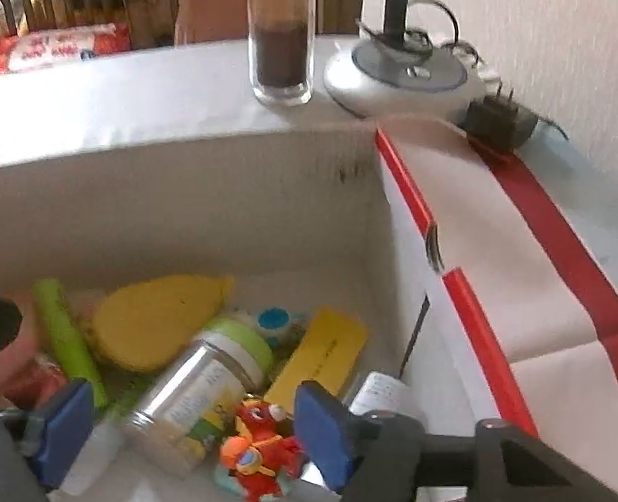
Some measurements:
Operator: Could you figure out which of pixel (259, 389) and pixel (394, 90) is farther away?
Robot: pixel (394, 90)
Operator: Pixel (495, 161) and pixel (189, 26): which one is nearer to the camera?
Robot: pixel (495, 161)
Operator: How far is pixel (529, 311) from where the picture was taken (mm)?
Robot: 351 millimetres
